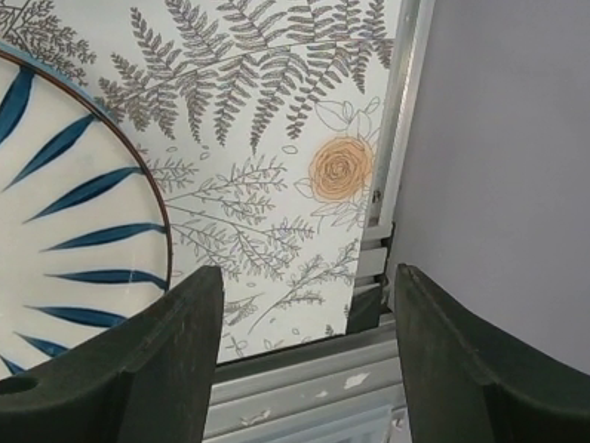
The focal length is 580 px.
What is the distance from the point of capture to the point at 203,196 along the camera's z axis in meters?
0.300

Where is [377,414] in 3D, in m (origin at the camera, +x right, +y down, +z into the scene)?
(0.064, 0.150, 0.456)

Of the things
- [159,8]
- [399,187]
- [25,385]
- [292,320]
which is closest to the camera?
[25,385]

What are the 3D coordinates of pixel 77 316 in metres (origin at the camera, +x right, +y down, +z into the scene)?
(-0.098, 0.043, 0.268)

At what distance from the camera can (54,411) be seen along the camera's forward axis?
0.057 m

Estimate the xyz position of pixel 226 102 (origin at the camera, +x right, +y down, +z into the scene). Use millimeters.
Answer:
(-33, -57, 280)

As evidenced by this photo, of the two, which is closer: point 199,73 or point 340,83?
point 199,73

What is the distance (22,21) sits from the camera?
0.746 ft

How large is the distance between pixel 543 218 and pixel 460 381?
238 millimetres

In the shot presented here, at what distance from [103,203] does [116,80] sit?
0.178 ft

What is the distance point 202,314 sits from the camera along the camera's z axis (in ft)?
0.398

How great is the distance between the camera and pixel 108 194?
0.803ft

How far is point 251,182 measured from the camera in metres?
0.308

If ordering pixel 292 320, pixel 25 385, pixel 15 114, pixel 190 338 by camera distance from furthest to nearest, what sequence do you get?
pixel 292 320 → pixel 15 114 → pixel 190 338 → pixel 25 385

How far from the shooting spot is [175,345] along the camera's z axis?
99mm

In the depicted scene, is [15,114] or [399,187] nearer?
[15,114]

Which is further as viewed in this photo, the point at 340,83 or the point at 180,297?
the point at 340,83

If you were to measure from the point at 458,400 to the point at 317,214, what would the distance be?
0.840ft

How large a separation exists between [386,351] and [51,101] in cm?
29.9

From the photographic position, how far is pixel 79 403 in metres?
0.064

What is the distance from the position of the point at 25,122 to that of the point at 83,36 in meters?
0.047

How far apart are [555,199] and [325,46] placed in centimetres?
13.8

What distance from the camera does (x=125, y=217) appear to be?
0.828 feet
